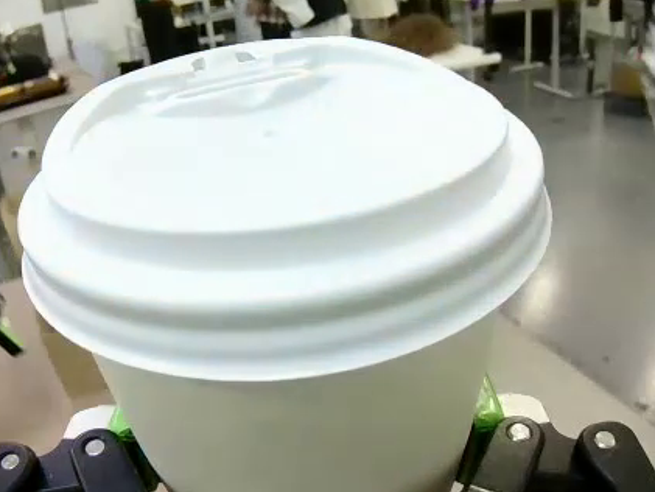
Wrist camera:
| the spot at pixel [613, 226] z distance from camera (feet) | 8.4 |
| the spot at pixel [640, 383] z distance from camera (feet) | 5.5 |
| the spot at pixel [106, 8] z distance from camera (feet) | 18.1 |
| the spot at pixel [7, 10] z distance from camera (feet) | 16.1 |
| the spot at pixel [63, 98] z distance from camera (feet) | 5.9 |
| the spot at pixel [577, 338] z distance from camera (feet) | 6.4 |
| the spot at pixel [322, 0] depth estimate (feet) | 9.2 |
